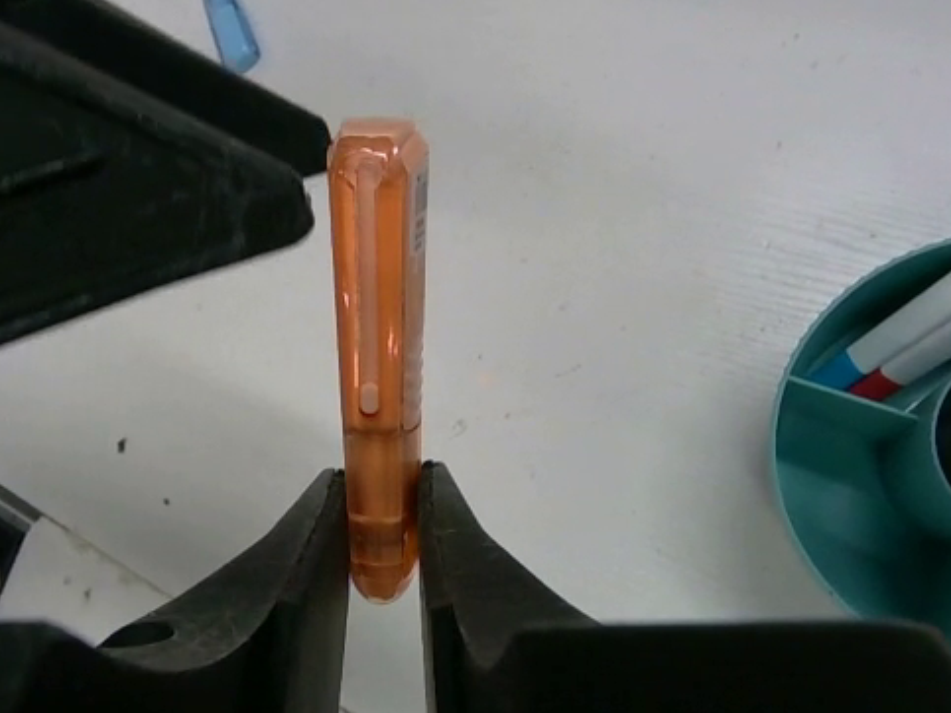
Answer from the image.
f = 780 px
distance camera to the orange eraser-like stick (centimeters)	11.3
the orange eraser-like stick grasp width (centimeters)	1.3
